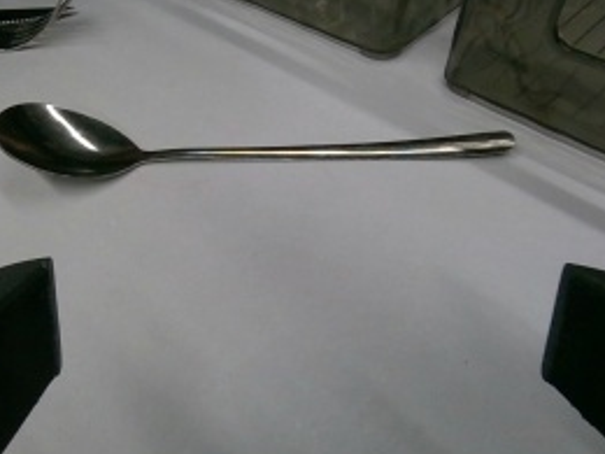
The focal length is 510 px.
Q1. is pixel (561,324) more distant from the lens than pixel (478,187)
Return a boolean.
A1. false

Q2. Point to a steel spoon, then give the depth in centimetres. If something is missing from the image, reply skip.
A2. (140,152), 18.4 cm

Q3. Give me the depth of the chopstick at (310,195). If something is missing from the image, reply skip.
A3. skip

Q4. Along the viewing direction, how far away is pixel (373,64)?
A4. 21.9 cm

